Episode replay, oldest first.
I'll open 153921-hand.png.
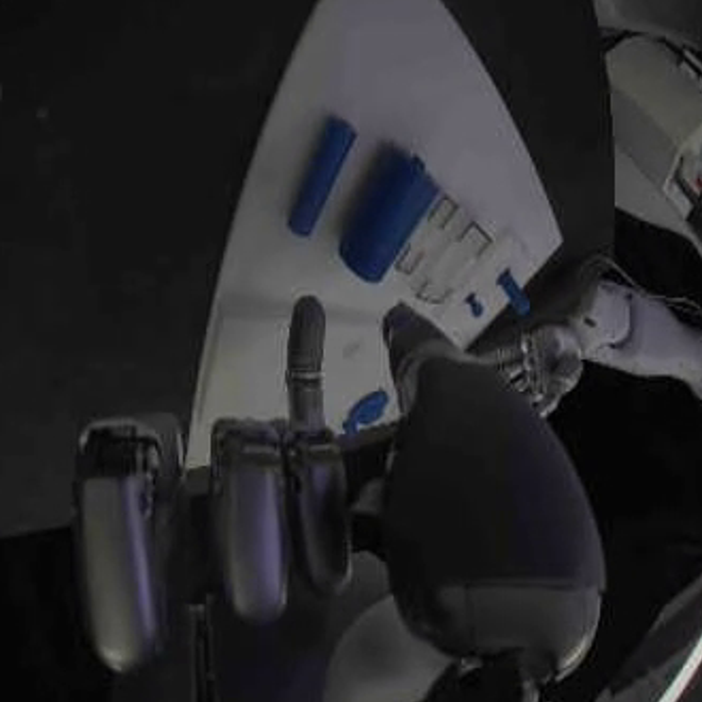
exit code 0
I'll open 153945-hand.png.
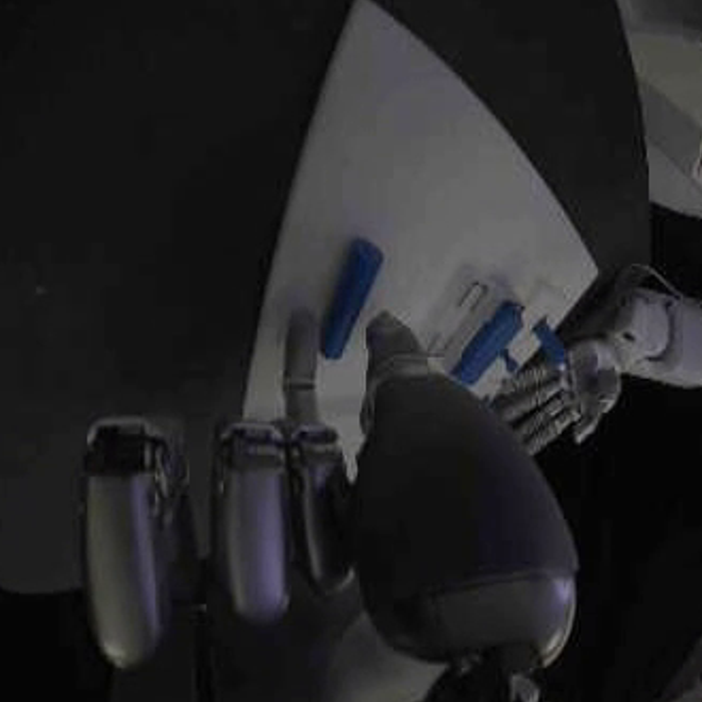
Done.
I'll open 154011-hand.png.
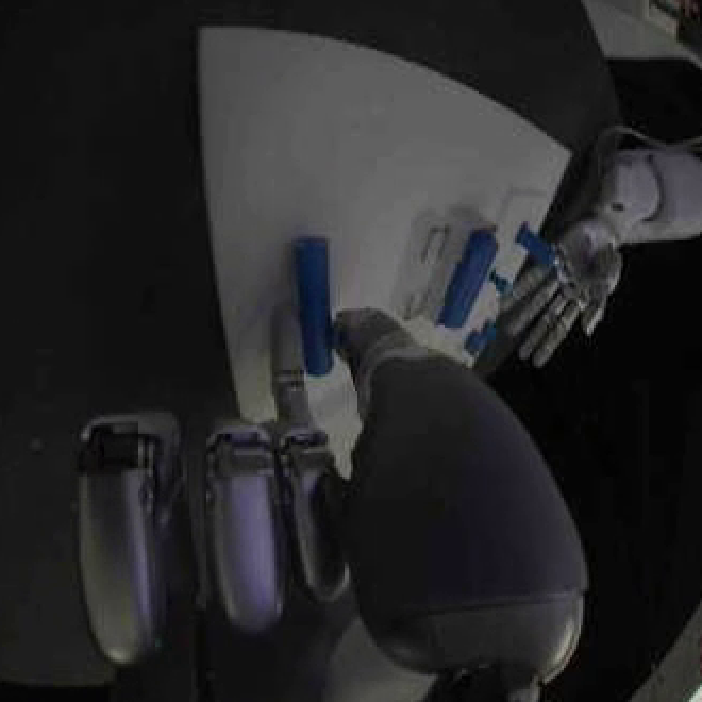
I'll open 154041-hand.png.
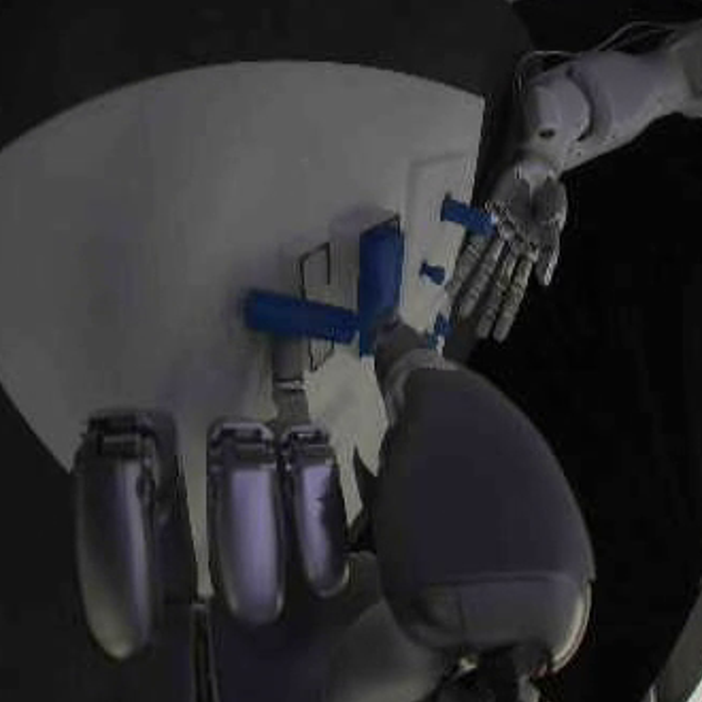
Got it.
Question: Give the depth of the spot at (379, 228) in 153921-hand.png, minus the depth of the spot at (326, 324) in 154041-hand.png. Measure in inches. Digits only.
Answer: 0.9

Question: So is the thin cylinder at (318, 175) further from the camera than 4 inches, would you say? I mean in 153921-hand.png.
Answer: yes

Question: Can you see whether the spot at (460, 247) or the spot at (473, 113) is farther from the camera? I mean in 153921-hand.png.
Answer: spot at (460, 247)

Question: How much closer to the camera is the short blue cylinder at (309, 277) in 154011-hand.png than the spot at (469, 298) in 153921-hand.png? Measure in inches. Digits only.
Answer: 7.0

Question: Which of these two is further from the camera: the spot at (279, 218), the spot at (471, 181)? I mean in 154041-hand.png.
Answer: spot at (471, 181)

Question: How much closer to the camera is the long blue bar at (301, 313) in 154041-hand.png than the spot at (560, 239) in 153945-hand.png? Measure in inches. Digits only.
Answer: 3.2

